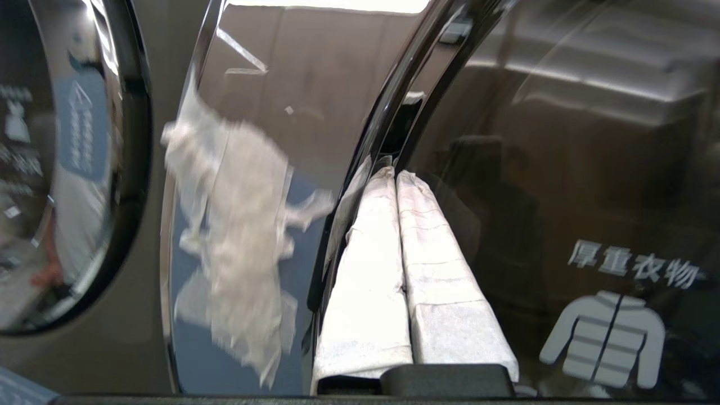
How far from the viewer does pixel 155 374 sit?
39.4 cm

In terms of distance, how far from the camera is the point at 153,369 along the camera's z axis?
392 millimetres

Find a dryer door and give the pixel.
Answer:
(562, 169)
